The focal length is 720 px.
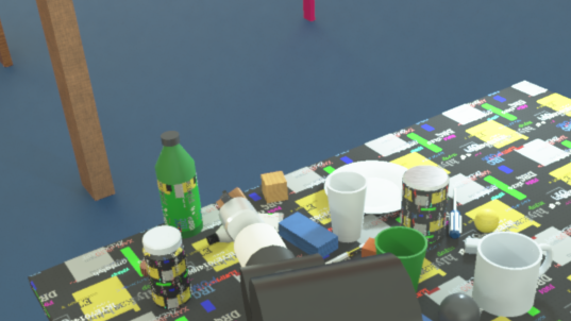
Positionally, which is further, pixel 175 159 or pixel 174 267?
pixel 175 159

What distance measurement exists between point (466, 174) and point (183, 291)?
593mm

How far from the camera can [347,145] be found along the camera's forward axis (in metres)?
2.971

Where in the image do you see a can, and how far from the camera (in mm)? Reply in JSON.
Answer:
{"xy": [424, 200], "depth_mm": 1128}

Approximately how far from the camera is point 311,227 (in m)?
1.183

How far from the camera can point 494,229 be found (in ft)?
3.853

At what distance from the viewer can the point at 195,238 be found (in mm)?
1219

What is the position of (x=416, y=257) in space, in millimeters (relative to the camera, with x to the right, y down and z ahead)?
(184, 137, 1010)

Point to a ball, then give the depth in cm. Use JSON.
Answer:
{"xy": [458, 314], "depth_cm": 96.3}

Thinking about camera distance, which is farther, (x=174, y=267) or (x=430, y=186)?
(x=430, y=186)

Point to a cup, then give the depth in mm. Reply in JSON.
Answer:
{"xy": [347, 203], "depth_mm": 1138}

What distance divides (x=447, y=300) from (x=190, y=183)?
0.453 m

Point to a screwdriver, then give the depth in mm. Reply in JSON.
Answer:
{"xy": [454, 220], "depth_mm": 1194}

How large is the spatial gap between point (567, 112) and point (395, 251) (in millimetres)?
668

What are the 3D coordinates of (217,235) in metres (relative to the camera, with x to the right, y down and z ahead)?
(-0.113, 0.125, 1.185)

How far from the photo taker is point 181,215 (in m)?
1.196

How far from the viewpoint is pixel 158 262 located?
3.327 ft

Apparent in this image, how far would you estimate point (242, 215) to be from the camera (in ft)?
3.236

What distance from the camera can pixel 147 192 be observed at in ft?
8.987

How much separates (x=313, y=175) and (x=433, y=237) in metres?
0.294
